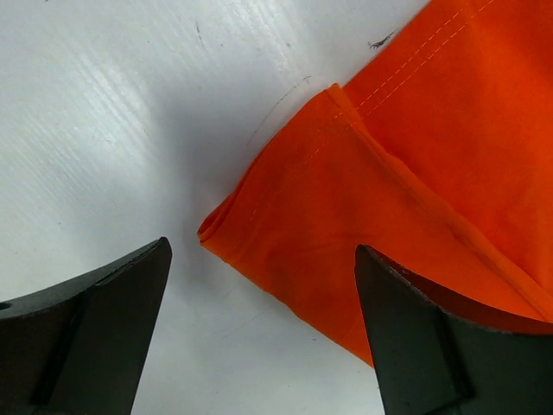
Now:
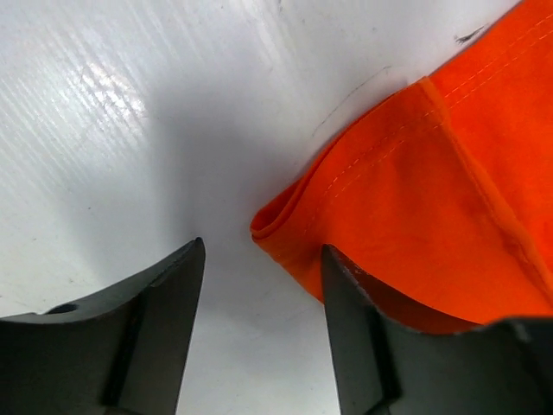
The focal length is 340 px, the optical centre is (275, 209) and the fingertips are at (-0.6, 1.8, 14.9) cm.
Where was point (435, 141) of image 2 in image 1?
[350, 141]
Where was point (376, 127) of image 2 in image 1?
[296, 133]
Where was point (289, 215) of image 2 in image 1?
[224, 219]
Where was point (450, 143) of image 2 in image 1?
[363, 142]
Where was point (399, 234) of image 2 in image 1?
[343, 232]
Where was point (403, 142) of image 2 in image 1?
[323, 144]
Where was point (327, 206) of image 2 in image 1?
[265, 208]
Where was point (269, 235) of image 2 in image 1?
[209, 238]
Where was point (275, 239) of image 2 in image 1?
[214, 241]
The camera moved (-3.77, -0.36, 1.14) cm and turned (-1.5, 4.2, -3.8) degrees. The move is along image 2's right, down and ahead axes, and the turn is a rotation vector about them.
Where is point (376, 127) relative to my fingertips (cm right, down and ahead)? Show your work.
In image 1: (296, 133)
Lens distortion: small
Without the rotation = (296, 133) rotated by (1.5, -4.2, 3.8) degrees = (276, 125)
Disparity in x = 276 − 376 = -100 px
Pixels from centre = 276 − 275 = 1 px
Depth = (focal length × move right − pixels from centre × move ahead) / disparity = (340 × (-3.77) − 1 × 1.14) / (-100) = (-1281.8 − 1.14) / (-100) = -1282.94 / (-100) = 12.8 cm
Right of the camera = (x − centre x) × depth / focal length = (376 − 275) × 12.8 / 340 = 3.8 cm
Down from the camera = (y − centre y) × depth / focal length = (127 − 209) × 12.8 / 340 = -3.1 cm
From the fingertips = (right, down, depth) − fingertips = (3.8, -3.1, 12.8) − (-0.6, 1.8, 14.9) = (4.4, -4.9, -2.1) cm
If I closed now, would that point be between the fingertips? no
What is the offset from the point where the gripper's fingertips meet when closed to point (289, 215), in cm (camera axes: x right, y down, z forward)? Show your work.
In image 1: (224, 219)
Lens distortion: small
Without the rotation = (224, 219) rotated by (1.5, -4.2, 3.8) degrees = (198, 206)
Disparity in x = 198 − 289 = -91 px
Pixels from centre = 198 − 275 = -77 px
Depth = (focal length × move right − pixels from centre × move ahead) / disparity = (340 × (-3.77) − (-77) × 1.14) / (-91) = (-1281.8 − (-87.78)) / (-91) = -1194.02 / (-91) = 13.1 cm
Right of the camera = (x − centre x) × depth / focal length = (289 − 275) × 13.1 / 340 = 0.5 cm
Down from the camera = (y − centre y) × depth / focal length = (215 − 209) × 13.1 / 340 = 0.2 cm
From the fingertips = (right, down, depth) − fingertips = (0.5, 0.2, 13.1) − (-0.6, 1.8, 14.9) = (1.1, -1.6, -1.8) cm
If I closed now, would that point be between the fingertips? no
